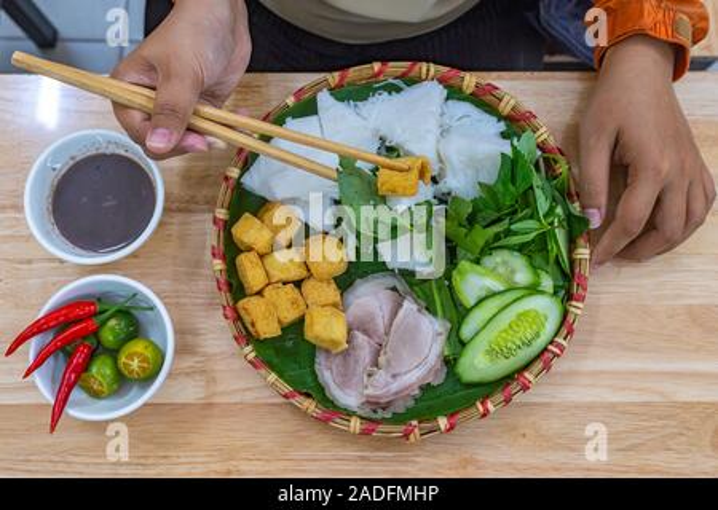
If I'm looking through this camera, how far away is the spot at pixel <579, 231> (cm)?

78.5 centimetres

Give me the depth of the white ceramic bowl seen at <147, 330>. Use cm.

79.5 centimetres

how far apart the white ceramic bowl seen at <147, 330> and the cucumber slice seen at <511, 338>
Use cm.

25.4 centimetres

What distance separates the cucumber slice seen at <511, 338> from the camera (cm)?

76.9 centimetres

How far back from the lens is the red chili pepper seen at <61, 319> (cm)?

77.1 centimetres

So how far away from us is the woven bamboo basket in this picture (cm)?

76.8 centimetres

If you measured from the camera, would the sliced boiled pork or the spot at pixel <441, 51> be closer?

the sliced boiled pork

